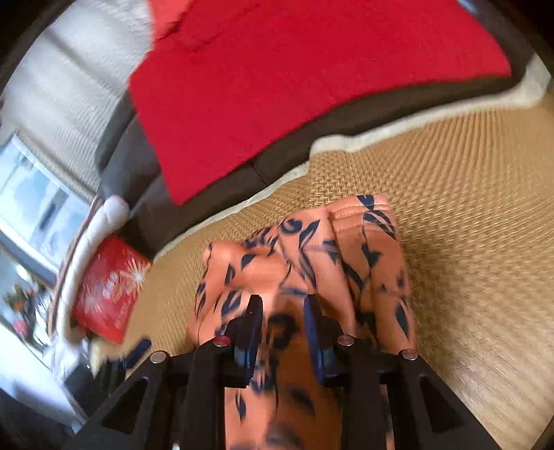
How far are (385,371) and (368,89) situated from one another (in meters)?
0.406

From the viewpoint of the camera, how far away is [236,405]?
109 mm

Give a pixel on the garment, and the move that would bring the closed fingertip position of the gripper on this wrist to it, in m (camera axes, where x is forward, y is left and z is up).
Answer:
[312,249], offset (0.018, -0.022, 0.031)

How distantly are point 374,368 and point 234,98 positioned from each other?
482mm

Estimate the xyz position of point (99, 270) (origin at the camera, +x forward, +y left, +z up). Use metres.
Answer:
(0.471, 0.545, -0.087)

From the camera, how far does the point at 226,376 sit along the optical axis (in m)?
0.065

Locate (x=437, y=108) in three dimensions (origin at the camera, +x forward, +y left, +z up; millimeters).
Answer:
(240, -281, 236)

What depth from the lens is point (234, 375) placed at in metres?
0.065

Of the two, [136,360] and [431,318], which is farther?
[136,360]

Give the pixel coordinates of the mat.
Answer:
(467, 208)

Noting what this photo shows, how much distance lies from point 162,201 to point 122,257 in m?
0.239

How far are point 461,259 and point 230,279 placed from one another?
21.7 cm

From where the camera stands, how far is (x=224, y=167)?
44.4cm

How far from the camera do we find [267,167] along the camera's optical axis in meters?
0.428

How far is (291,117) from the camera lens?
0.354 meters

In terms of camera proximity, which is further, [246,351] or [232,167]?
[232,167]

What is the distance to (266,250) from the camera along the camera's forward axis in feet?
0.609

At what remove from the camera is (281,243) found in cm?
17.2

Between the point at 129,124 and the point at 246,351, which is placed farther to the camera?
the point at 129,124
